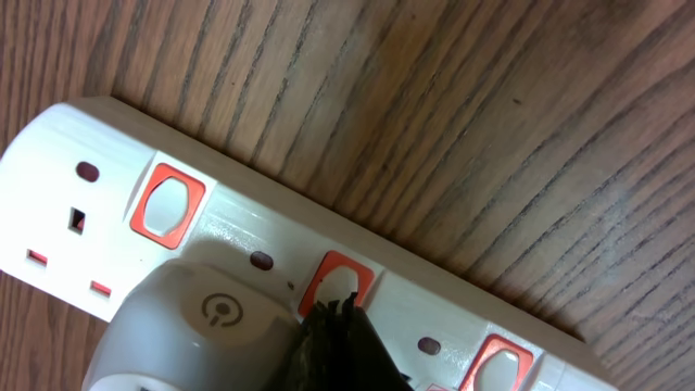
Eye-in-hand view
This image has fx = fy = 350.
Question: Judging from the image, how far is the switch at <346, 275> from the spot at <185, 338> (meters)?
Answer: Roughly 0.045m

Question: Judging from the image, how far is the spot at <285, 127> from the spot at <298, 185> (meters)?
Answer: Roughly 0.019m

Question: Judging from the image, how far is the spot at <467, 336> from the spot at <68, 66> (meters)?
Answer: Roughly 0.148m

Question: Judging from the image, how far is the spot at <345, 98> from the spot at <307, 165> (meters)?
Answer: Roughly 0.024m

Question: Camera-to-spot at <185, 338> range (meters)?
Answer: Roughly 0.072m

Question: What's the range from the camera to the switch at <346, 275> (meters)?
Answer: Roughly 0.101m

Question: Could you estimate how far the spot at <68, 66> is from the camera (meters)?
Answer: Roughly 0.111m

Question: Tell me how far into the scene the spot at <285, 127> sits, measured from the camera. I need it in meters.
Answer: Roughly 0.108m

